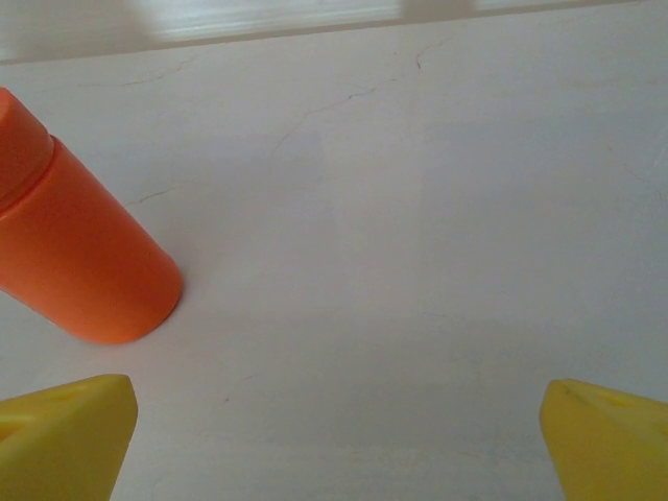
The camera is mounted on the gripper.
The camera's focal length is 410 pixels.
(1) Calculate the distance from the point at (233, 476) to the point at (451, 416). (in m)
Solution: 0.085
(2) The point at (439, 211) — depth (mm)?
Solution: 224
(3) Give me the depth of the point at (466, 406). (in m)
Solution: 0.158
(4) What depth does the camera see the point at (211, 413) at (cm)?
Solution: 16.9
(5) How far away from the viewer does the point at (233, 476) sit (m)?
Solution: 0.152
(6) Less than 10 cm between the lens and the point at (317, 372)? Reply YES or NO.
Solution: NO
